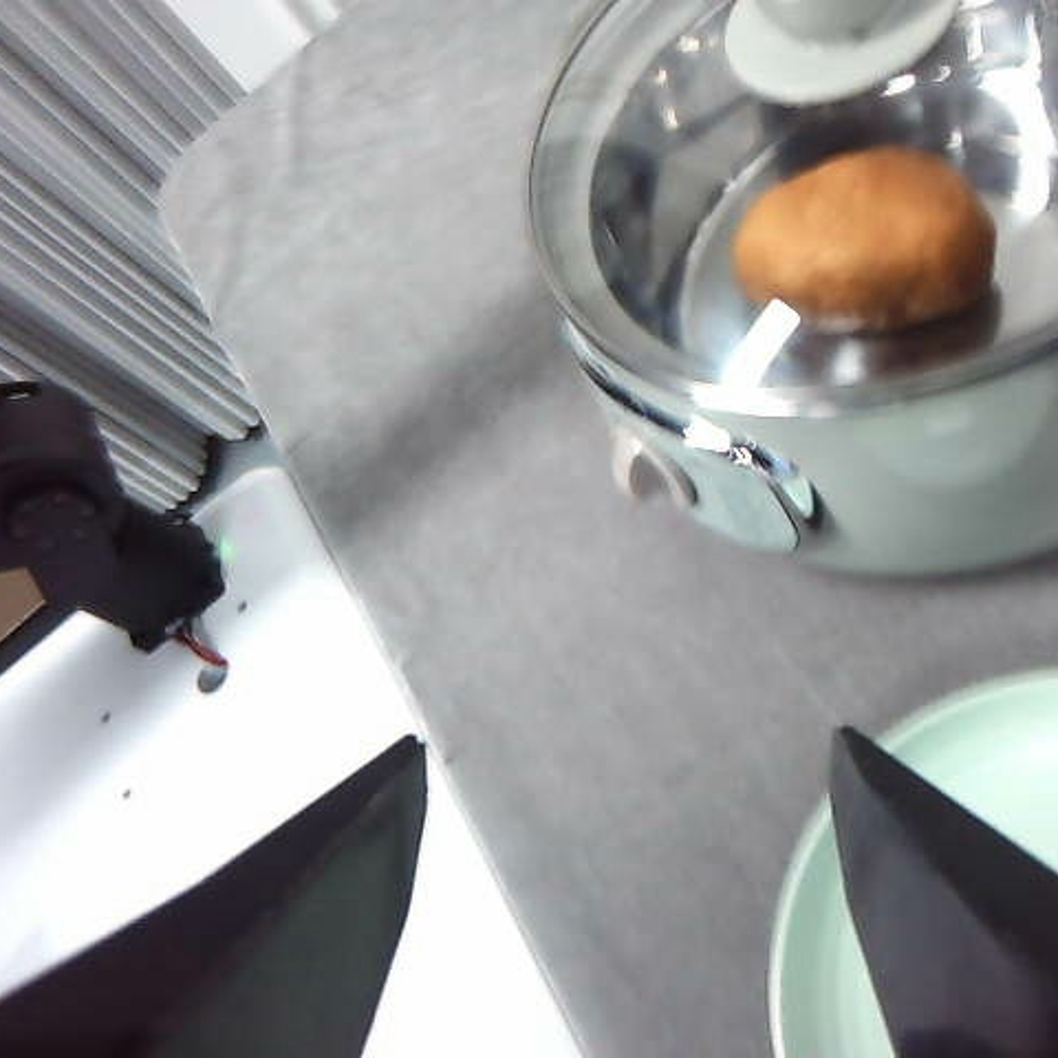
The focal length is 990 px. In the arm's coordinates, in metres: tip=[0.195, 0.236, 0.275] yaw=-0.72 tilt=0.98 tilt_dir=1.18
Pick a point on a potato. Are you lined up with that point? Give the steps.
Potato: at (867, 234)
Where the gripper would land, going straight down: (956, 989)
Error right in the image ≈ 0.022 m (measured parallel to the ground, though from here the point appears left of the landing spot)
Error up in the image ≈ 0.222 m
Image right, in the arm's axes = (cos(yaw), sin(yaw)) = (cos(-0.72), sin(-0.72)) = (0.752, -0.659)
Image up, in the arm's axes = (-sin(yaw), cos(yaw)) = (0.659, 0.752)
Move = error right · image right + error up · image up = 0.022 · (0.752, -0.659) + 0.222 · (0.659, 0.752) = (0.163, 0.152) m
Goal = tip + move = (0.195, 0.236) + (0.163, 0.152) = (0.358, 0.388) m
Distance to move = √(0.163² + 0.152²) = 0.223 m
Lined up (within 0.02 m)? 0.223 ≥ 0.02, so no
